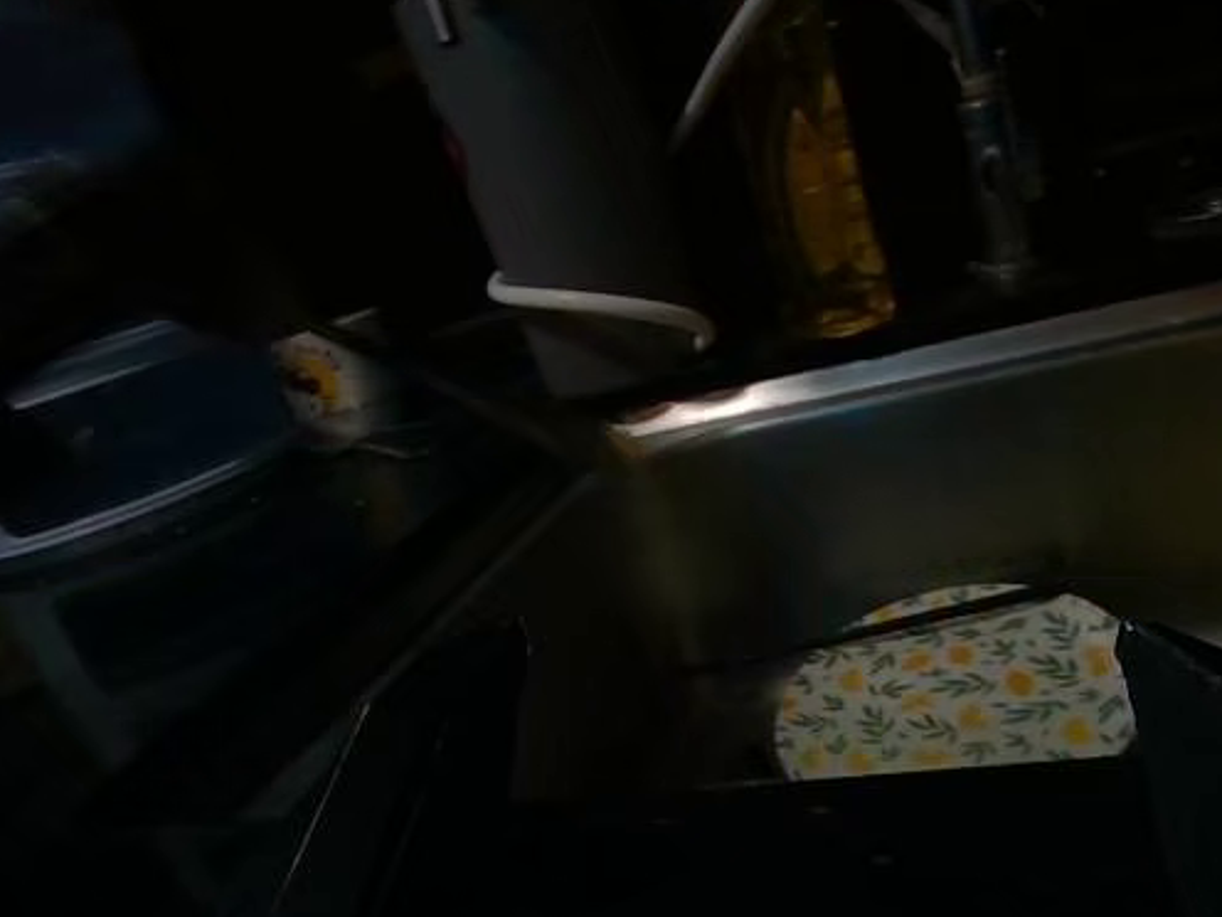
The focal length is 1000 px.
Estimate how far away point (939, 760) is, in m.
0.474
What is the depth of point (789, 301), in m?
0.605
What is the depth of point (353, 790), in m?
0.076
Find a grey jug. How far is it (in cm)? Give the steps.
Position in the image: (572, 149)
Opposite edges: (468, 195), (660, 131)
Span in the image = √((660 − 468)² + (195 − 131)²) = 202 px
True span ≈ 11.8 cm
Depth = focal length × true span ÷ span in the image = 1000 × 11.8 ÷ 202 = 58.4 cm
